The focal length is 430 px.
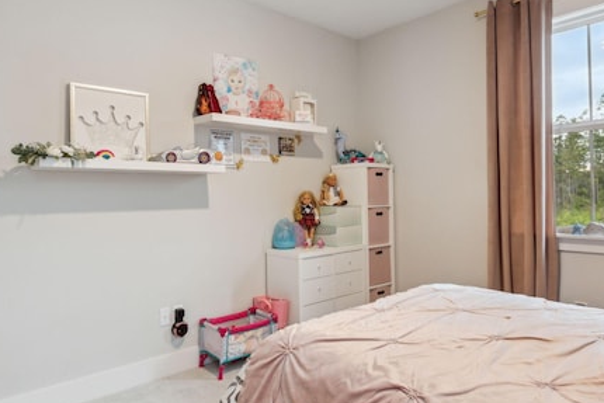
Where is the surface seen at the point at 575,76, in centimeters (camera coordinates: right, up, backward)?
(184, 84, -295)

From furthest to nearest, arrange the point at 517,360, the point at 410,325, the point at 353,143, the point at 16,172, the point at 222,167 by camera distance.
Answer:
the point at 353,143
the point at 222,167
the point at 16,172
the point at 410,325
the point at 517,360

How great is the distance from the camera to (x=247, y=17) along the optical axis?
3296 mm

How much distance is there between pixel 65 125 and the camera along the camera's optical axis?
242 centimetres

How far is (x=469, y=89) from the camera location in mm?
3325

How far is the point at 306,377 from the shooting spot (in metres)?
1.44

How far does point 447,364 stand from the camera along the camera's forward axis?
1347mm

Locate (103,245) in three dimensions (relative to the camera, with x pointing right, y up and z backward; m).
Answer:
(-1.19, -0.26, -2.56)

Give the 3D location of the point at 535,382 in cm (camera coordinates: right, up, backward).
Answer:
(65, -51, -122)

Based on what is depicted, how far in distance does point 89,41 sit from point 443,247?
291 cm

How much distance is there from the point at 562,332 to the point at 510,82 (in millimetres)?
1945

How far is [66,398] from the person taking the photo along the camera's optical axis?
2.39m

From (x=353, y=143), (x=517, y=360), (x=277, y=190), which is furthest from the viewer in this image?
(x=353, y=143)

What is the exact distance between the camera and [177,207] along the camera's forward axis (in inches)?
114

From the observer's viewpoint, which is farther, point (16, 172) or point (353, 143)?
point (353, 143)

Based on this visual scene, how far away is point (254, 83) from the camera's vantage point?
3.32 meters

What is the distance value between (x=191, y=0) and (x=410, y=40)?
1848mm

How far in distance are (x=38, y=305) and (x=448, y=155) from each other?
3000 millimetres

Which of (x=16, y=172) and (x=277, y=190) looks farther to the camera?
(x=277, y=190)

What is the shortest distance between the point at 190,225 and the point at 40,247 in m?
0.91

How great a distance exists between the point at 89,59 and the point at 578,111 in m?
3.12

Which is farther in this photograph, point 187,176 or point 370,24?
point 370,24

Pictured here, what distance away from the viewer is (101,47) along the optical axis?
2.56 m
